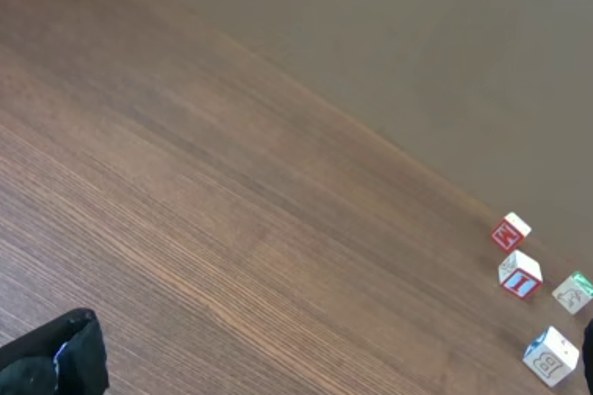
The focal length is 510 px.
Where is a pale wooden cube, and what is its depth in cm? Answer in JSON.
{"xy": [552, 353], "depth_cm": 40.4}
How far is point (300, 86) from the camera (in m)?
0.623
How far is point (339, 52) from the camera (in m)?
0.613
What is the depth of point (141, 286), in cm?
28.6
